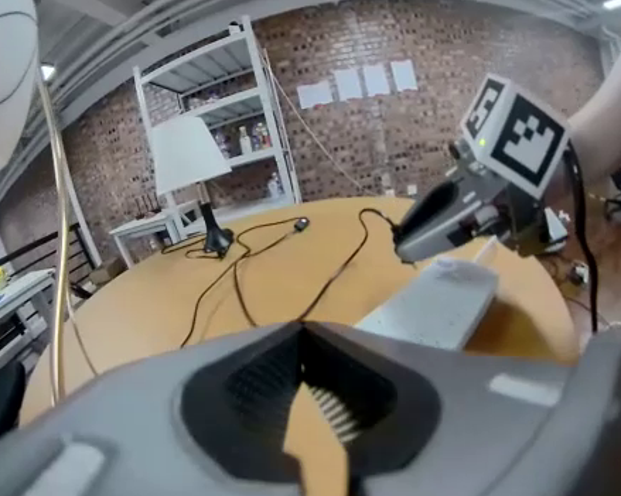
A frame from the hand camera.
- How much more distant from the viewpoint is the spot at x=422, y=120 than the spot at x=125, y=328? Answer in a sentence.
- Relative to the camera, the spot at x=422, y=120 is deeper than the spot at x=125, y=328 by 131.5 centimeters.
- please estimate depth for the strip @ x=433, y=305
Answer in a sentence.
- The depth of the strip @ x=433, y=305 is 20.3 centimeters.
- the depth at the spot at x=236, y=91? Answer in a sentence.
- In this image, the depth of the spot at x=236, y=91 is roughly 145.6 centimeters.
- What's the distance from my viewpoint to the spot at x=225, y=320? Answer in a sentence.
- The image puts the spot at x=225, y=320 at a depth of 28.5 centimeters.
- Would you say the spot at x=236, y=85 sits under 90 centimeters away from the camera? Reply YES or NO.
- NO
